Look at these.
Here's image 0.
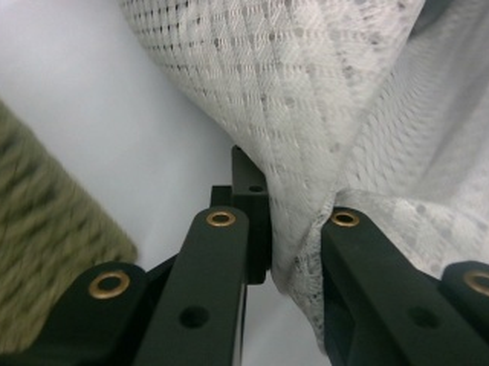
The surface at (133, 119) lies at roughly 18.6 centimeters from the camera.
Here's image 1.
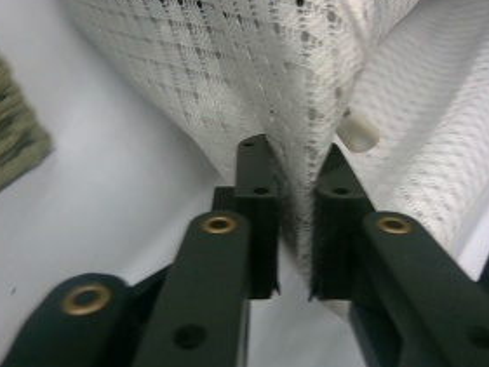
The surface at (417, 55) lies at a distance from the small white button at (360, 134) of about 7.4 centimeters.
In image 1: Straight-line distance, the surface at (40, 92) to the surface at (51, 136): 3.0 centimeters.
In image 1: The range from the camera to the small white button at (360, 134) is 15.0 centimeters.
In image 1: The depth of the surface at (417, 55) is 19.0 centimeters.
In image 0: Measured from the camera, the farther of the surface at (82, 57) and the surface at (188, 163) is the surface at (82, 57).
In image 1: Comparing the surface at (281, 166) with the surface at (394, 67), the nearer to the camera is the surface at (281, 166).
